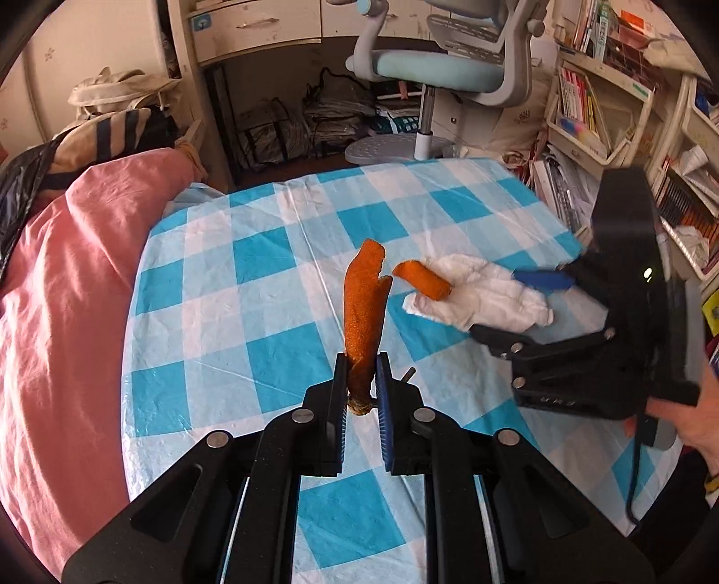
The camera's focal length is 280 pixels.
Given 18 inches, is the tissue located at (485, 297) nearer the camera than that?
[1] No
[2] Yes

2

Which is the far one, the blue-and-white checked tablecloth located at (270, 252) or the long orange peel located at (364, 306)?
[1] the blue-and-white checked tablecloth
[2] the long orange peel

1

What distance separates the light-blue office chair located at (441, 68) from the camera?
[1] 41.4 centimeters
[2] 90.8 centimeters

1

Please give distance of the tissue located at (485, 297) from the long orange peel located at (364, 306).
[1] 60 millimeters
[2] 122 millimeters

2

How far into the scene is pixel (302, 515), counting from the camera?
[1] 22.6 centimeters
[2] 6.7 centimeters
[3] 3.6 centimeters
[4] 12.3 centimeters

4

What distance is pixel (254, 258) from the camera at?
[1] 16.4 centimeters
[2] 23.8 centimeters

2

